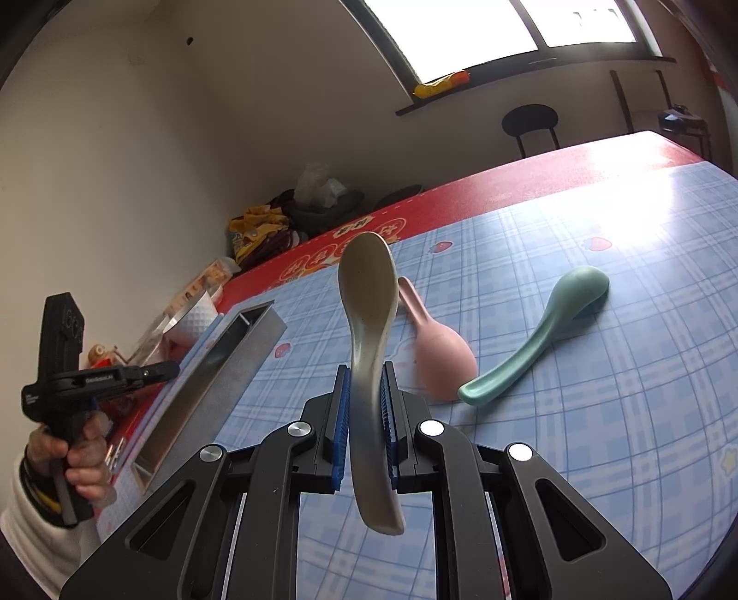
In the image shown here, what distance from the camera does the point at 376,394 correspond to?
104 millimetres

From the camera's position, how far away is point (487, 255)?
26.1cm

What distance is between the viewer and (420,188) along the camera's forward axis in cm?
106.8

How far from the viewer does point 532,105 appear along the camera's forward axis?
0.736 metres

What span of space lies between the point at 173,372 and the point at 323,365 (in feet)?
0.512

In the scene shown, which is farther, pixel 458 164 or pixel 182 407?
pixel 458 164

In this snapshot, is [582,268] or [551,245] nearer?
[582,268]

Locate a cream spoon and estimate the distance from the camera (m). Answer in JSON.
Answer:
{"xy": [369, 295], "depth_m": 0.140}

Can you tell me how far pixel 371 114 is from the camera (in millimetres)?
1030

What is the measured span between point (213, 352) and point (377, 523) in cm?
34.6

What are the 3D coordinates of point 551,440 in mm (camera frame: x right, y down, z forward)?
(94, 67, 109)

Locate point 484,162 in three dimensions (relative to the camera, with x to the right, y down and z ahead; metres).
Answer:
(0.507, -0.608, 1.018)

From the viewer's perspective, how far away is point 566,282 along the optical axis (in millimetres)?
159

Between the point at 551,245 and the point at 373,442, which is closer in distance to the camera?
the point at 373,442

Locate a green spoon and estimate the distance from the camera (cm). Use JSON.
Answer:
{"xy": [539, 337], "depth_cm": 15.1}

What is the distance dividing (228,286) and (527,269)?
82.6 cm

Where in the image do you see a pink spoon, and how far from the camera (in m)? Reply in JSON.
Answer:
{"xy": [440, 360], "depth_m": 0.172}

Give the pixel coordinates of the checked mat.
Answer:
(599, 415)

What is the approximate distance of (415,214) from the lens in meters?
0.454

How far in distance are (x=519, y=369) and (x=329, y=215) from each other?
105.2 centimetres

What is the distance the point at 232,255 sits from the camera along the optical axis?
1.111 meters
